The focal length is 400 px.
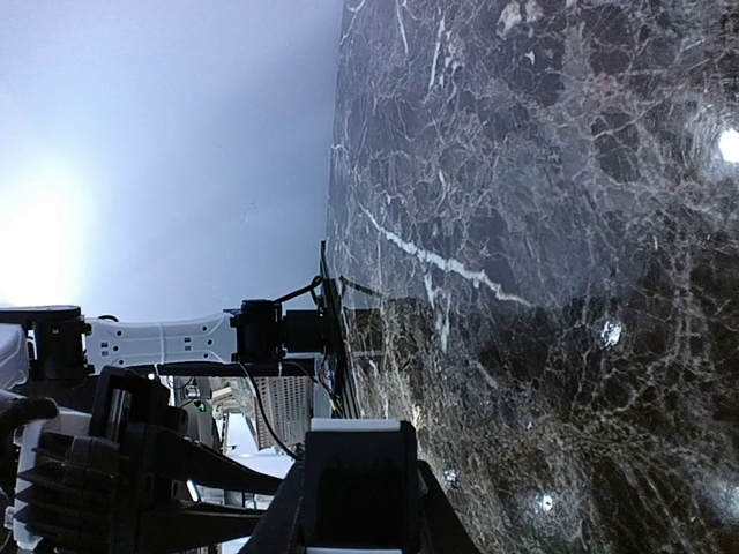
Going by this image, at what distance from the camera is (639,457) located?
66 millimetres

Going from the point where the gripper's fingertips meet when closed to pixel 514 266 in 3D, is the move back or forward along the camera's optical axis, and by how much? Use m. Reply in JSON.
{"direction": "forward", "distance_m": 0.029}

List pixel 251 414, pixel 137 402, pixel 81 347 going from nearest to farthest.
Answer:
pixel 137 402
pixel 81 347
pixel 251 414

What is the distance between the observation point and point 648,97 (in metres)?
0.06

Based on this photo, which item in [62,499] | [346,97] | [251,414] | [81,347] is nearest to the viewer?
[62,499]

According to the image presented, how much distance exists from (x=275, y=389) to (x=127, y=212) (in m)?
0.52

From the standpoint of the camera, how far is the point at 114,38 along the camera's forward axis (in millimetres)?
481

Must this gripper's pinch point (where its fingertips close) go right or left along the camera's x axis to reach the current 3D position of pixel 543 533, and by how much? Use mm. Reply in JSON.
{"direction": "right", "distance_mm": 56}

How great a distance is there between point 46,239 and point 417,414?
78.3 centimetres

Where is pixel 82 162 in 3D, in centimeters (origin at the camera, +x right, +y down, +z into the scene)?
(-49.1, -20.7, 56.7)

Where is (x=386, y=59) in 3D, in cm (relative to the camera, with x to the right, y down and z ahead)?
(2.1, -16.7, 27.0)

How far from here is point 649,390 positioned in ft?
0.22

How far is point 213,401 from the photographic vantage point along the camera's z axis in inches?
41.60

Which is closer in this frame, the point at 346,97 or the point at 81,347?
the point at 81,347

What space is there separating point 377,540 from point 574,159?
3.97 inches

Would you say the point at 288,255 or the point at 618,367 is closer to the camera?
the point at 618,367

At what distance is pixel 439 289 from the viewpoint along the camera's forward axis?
18.6 cm

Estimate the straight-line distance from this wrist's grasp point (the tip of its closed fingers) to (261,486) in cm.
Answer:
7.9

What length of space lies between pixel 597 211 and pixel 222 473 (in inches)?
6.40

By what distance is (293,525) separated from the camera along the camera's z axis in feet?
0.21

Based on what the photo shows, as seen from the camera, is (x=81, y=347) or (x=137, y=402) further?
(x=81, y=347)

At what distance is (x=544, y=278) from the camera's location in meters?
0.11

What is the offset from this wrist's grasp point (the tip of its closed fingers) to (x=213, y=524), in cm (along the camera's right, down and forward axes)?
(-6.0, 4.8, 3.9)

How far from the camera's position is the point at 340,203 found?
1.678 ft

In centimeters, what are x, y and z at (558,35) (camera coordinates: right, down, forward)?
(5.7, -6.9, 8.8)

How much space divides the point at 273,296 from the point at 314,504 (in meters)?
0.73

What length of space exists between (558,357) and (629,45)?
83 mm
